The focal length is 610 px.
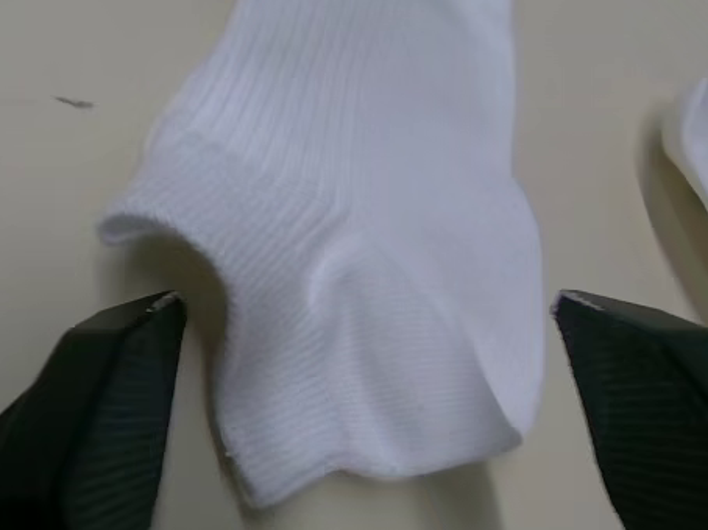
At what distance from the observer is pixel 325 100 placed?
126mm

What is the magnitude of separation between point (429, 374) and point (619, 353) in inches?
1.58

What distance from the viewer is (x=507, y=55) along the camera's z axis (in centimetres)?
17.4

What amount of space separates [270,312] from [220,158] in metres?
0.029

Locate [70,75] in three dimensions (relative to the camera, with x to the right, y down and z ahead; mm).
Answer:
(-49, -33, 103)

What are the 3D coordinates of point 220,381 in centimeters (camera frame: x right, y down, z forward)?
(-2.2, 1.9, 9.8)

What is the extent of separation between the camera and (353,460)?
106 mm

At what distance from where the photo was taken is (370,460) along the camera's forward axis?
4.25 inches

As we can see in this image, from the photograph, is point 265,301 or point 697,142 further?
point 697,142

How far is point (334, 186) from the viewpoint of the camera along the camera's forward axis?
116mm

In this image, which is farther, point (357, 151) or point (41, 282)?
point (357, 151)

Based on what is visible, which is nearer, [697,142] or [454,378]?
[454,378]

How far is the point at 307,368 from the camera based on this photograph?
0.336 ft

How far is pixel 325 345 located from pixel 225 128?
0.043m

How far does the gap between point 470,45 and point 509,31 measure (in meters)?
0.023

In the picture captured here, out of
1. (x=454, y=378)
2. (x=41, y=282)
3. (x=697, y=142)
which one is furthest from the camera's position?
(x=697, y=142)

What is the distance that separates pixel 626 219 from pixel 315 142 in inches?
4.84

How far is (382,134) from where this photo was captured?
0.433 ft

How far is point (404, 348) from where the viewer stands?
0.373 feet

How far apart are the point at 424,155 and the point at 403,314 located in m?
0.042

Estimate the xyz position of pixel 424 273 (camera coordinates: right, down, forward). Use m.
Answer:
(0.014, 0.002, 0.122)

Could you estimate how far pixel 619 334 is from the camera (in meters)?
0.083

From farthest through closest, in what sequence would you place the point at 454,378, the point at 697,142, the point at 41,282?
the point at 697,142, the point at 454,378, the point at 41,282
